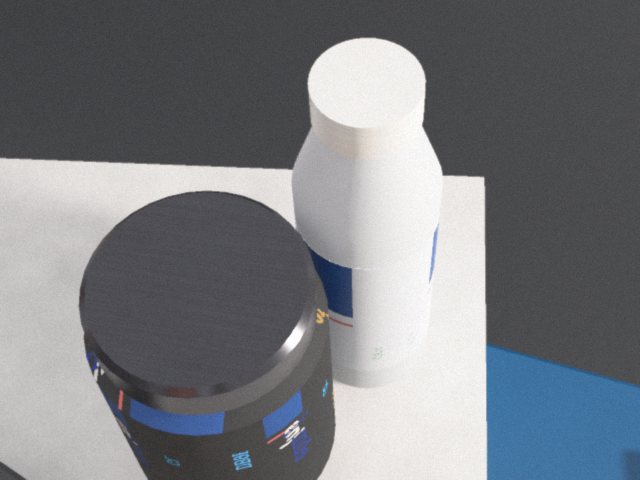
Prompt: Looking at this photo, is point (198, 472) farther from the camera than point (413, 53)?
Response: No.

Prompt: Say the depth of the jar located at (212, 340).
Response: 27.3 cm.

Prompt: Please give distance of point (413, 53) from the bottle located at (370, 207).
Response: 46.2 cm.

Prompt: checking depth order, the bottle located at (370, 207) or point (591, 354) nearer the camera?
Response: The bottle located at (370, 207).

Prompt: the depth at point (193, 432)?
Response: 28.0 cm.

